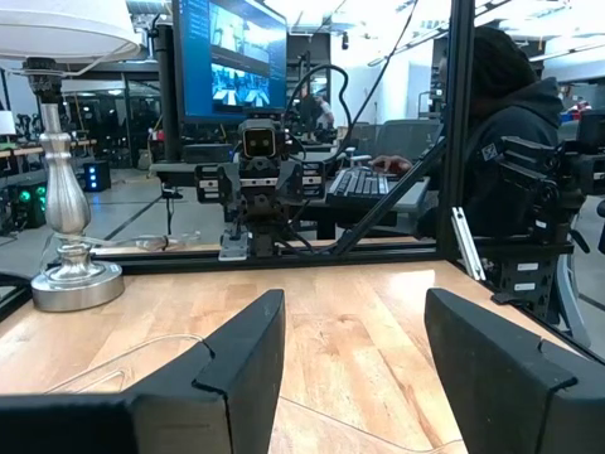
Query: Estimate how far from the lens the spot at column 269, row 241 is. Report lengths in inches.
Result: 30.3 inches
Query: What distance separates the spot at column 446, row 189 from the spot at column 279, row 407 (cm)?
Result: 54.3 centimetres
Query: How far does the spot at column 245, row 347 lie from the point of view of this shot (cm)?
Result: 7.3 centimetres
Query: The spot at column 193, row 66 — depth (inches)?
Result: 43.1 inches
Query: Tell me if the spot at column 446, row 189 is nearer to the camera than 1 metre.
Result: Yes
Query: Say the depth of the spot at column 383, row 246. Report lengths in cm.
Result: 82.5 centimetres
